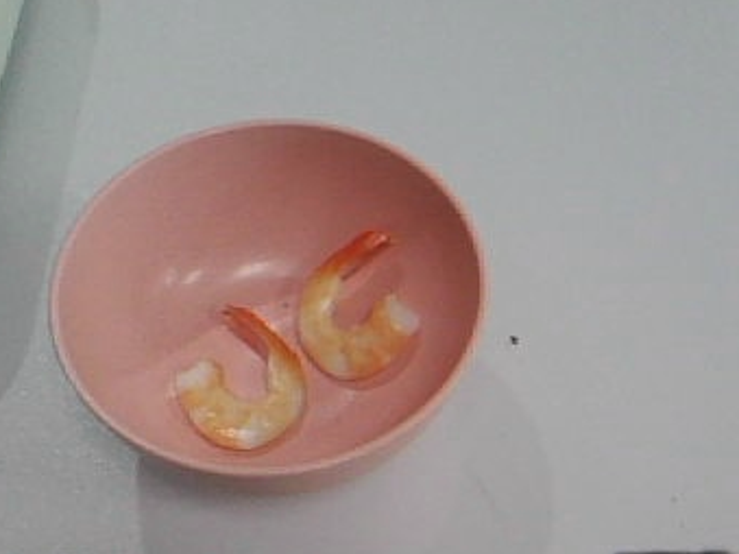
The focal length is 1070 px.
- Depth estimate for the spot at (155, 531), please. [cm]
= 35
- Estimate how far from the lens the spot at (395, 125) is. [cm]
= 45
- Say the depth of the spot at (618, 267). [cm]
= 41
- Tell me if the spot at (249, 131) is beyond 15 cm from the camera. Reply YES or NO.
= YES
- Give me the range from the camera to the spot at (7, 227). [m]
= 0.42
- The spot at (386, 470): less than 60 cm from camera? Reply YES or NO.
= YES
